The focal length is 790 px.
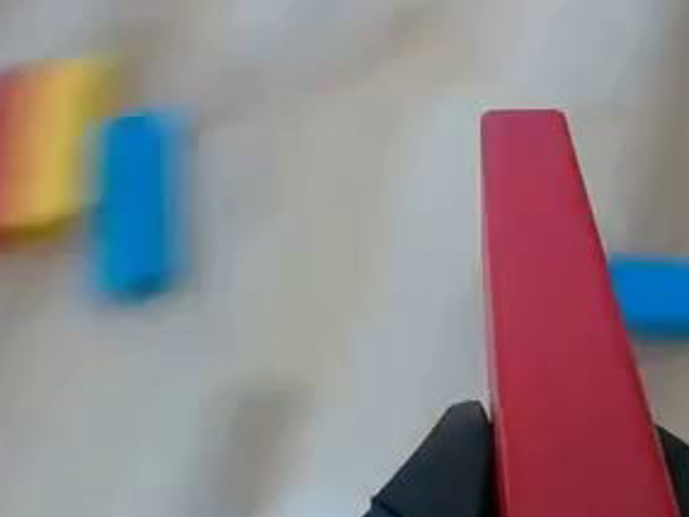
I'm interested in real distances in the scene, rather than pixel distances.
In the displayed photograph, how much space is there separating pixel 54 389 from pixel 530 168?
0.782 ft

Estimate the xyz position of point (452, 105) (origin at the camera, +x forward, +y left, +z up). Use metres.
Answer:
(0.336, -0.047, 0.065)

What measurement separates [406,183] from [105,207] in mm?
115

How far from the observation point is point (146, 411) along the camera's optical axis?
0.294m

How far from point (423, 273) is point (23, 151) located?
0.535 ft

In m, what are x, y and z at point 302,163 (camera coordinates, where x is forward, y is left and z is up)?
(0.332, 0.016, 0.038)

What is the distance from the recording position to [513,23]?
1.152 ft

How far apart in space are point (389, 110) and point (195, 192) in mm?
87

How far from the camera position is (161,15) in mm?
377

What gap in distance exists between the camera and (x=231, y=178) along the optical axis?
1.095 feet

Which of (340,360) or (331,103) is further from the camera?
(331,103)

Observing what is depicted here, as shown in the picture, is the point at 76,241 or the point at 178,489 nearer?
the point at 178,489

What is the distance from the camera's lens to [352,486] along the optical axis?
0.888ft

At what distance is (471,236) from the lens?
0.307 meters

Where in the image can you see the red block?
[561,413]

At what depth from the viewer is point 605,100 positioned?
12.87 inches

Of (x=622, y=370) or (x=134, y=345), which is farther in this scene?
(x=134, y=345)

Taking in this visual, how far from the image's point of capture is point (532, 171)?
112 millimetres
